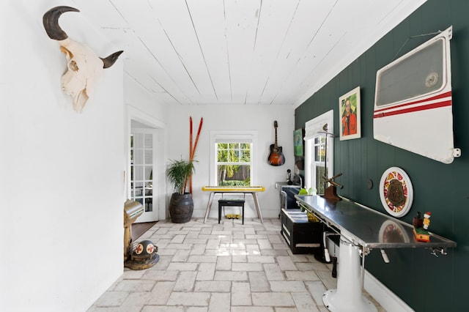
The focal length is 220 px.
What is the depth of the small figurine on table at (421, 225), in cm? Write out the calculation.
Opposite edges: (419, 212), (418, 241)
Actual span ≈ 17.5 cm
Apparent span = sqrt((419 - 418)^2 + (241 - 212)^2) = 29 px
Depth = focal length * actual span / apparent span = 220 * 17.5 / 29 = 132.8 cm
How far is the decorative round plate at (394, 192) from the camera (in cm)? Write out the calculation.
Opposite edges: (396, 166), (396, 217)
Actual span ≈ 39.1 cm
Apparent span = 217 - 166 = 51 px
Depth = focal length * actual span / apparent span = 220 * 39.1 / 51 = 168.7 cm
